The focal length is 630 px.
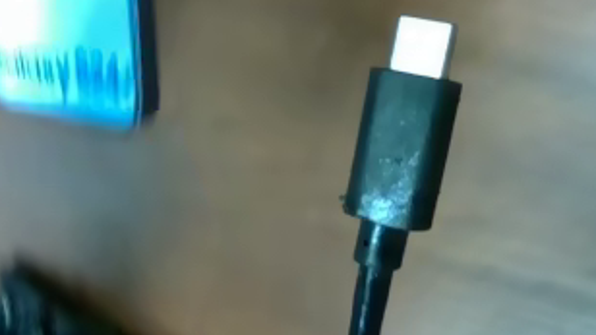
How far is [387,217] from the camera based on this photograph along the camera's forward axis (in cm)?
9.4

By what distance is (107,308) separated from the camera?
0.564m

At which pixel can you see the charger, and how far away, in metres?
(405, 144), 0.092 metres

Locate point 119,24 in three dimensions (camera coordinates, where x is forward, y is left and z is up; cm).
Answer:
(46.7, 12.5, 10.1)

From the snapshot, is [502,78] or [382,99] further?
[502,78]

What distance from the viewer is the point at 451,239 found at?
1.141 feet

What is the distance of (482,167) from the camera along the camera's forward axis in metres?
0.331

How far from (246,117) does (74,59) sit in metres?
0.165

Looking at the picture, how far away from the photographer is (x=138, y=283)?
0.530 m

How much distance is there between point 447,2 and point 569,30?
0.066 m

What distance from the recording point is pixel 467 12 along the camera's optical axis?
32.3 centimetres

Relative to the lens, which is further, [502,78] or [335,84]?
[335,84]

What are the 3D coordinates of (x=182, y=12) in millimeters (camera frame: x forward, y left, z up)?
(446, 77, 105)

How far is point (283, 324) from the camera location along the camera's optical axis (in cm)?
43.8

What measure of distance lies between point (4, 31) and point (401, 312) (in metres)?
0.408

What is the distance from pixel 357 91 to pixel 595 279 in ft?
0.552

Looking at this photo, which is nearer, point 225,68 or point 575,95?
point 575,95

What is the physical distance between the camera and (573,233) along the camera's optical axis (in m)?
0.306
